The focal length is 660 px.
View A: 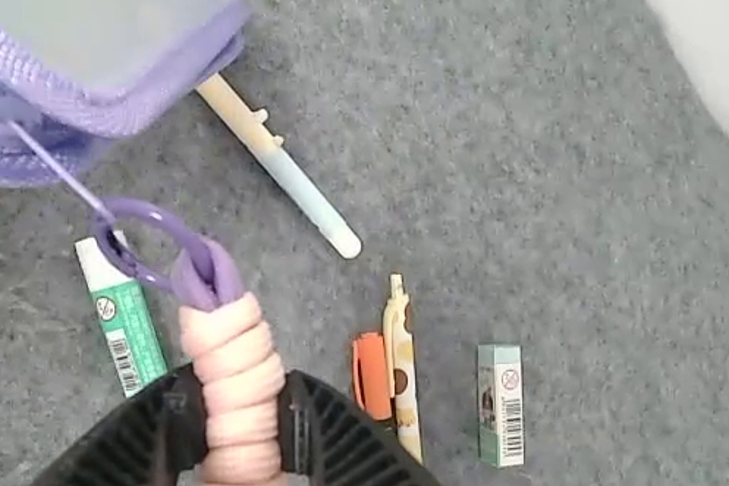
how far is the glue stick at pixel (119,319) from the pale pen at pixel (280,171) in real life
That's roughly 9.6 cm.
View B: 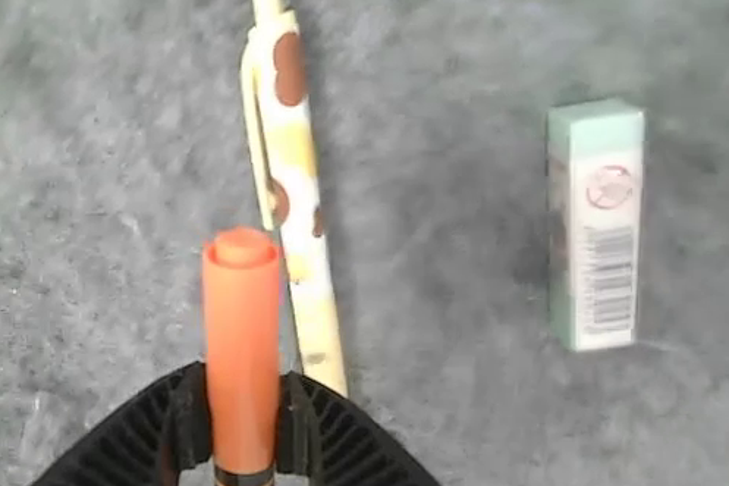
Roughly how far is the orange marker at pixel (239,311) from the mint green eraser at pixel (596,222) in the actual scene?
Roughly 9.4 cm in a straight line.
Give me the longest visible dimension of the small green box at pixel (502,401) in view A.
Roughly 6.0 cm at its longest.
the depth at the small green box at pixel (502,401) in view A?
About 32.8 cm.
